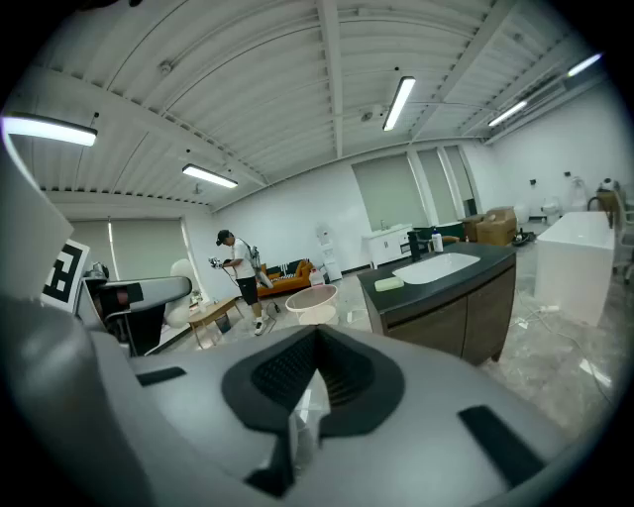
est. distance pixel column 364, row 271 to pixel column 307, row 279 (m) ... 1.26
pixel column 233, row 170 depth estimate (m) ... 2.47
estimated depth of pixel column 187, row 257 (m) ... 2.77
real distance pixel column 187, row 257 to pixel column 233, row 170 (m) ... 2.21
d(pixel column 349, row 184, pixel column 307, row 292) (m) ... 2.59
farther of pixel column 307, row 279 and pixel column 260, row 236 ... pixel column 260, row 236
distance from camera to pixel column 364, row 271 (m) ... 3.19
